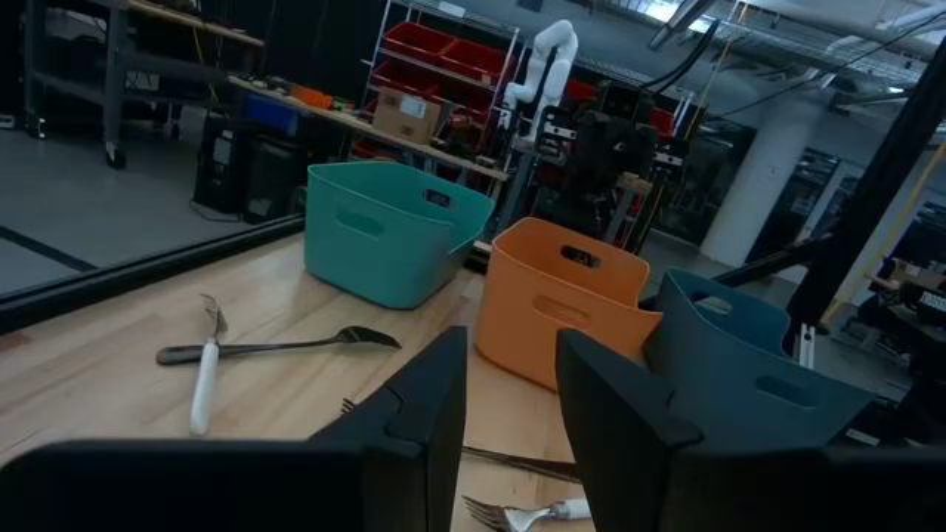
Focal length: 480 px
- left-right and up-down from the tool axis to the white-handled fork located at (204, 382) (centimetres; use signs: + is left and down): (20, 13)
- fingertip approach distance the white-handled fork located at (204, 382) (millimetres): 187
